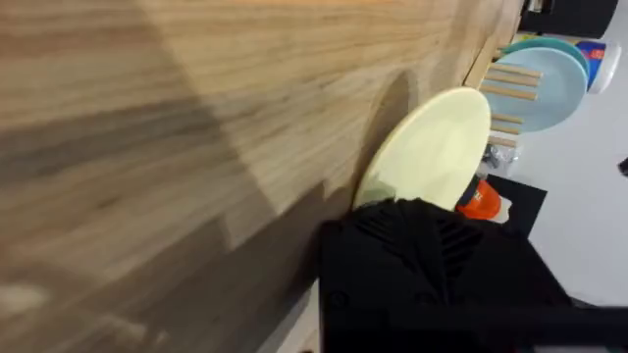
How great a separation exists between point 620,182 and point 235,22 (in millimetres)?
2736

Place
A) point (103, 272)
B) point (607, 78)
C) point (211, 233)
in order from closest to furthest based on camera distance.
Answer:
point (103, 272)
point (211, 233)
point (607, 78)

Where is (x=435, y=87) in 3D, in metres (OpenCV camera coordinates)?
(0.097, -0.072, 0.278)

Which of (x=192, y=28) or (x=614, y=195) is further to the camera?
(x=614, y=195)

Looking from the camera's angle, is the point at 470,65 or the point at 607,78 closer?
the point at 470,65

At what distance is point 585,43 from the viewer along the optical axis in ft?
2.65

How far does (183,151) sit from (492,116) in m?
0.48

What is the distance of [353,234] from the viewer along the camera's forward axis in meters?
0.15

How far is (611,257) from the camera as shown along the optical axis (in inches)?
85.43

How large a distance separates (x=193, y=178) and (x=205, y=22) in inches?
1.31

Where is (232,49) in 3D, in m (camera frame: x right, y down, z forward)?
(-0.018, -0.029, 0.080)

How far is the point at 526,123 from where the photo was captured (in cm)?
45.9

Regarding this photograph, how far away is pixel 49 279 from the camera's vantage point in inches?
2.35

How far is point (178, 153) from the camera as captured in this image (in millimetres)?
75

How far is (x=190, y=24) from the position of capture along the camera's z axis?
2.69 inches

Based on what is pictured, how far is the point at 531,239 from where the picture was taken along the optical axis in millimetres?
2433

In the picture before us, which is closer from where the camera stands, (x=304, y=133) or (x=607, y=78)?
(x=304, y=133)

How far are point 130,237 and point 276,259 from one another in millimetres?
66

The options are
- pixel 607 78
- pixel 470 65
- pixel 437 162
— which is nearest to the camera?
pixel 437 162

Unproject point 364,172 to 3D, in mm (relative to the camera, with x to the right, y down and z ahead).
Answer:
(26, -4, 174)

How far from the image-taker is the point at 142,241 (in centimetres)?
7.4

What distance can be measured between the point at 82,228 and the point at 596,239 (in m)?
2.83

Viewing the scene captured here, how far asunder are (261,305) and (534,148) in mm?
2732
